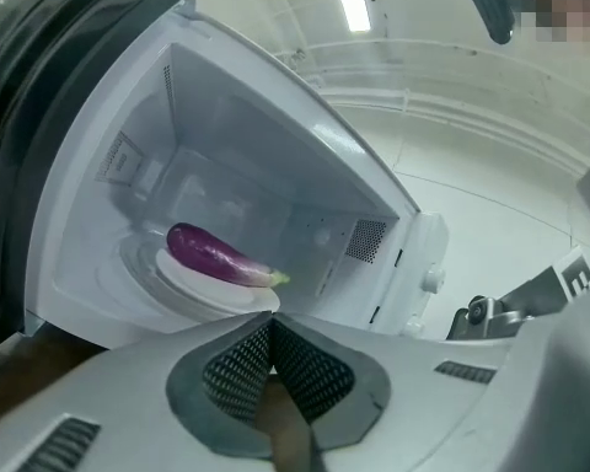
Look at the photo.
- At which pixel can you see the purple eggplant, and how far away, in millimetres?
- (213,253), 191 mm
